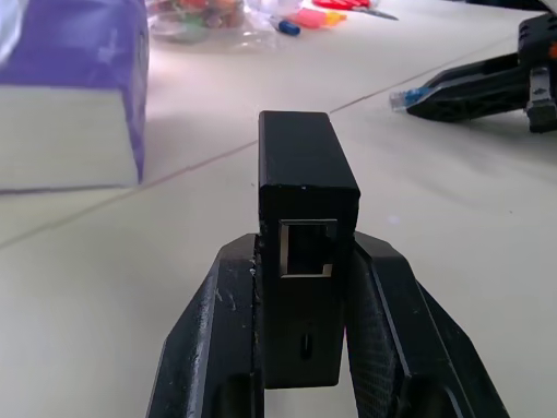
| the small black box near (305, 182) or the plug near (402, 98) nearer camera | small black box |
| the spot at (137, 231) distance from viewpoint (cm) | 18.8 |
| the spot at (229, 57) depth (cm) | 40.6 |
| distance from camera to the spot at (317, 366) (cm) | 9.7 |
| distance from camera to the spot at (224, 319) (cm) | 6.4 |
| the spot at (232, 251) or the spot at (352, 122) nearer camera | spot at (232, 251) |
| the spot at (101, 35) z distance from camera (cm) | 19.7 |
